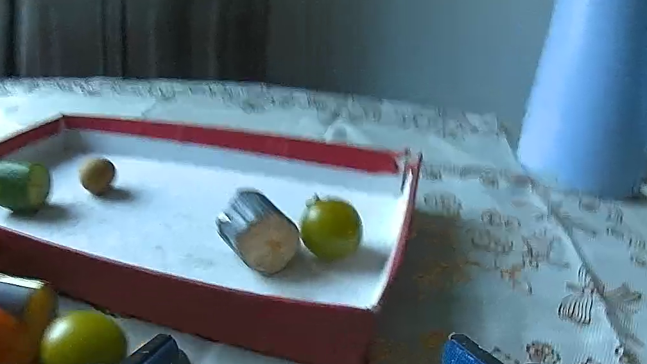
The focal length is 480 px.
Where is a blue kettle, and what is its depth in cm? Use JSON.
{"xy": [592, 124], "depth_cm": 40.0}
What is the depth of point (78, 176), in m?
0.32
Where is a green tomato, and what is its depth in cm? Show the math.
Location: (332, 226)
Opposite edges: (327, 261), (334, 198)
Span in pixels = √((334 - 327)² + (261 - 198)²) = 63 px
Real span ≈ 3.5 cm
Distance from the camera = focal length · real span / span in pixels = 480 · 3.5 / 63 = 26.7 cm
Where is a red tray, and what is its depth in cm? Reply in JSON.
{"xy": [317, 313], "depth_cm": 18.3}
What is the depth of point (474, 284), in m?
0.27
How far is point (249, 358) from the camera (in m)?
0.20
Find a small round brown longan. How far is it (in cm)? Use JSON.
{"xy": [96, 171], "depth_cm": 31.6}
